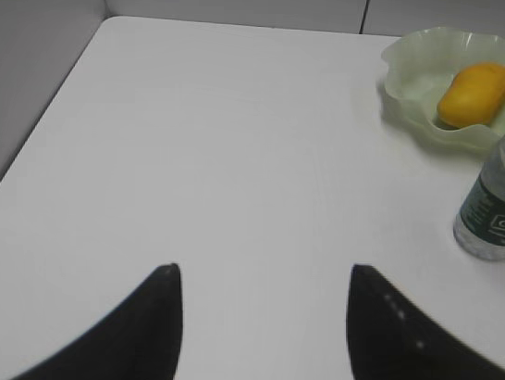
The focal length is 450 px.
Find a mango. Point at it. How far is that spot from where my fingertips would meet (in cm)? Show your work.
Where the fingertips would meet: at (263, 309), depth ≈ 12.0 cm
Mango: at (480, 89), depth ≈ 52.4 cm
Ahead = object depth − fingertip depth = 52.4 − 12.0 = 40.4 cm
Right of the fingertips ≈ 25.7 cm
Down from the fingertips ≈ -13.3 cm
Total distance = √(ahead² + right² + down²) = √(40.4² + 25.7² + (-13.3)²) = 49.7 cm
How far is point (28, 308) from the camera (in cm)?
37.6
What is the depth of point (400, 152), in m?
0.521
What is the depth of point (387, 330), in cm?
8.8
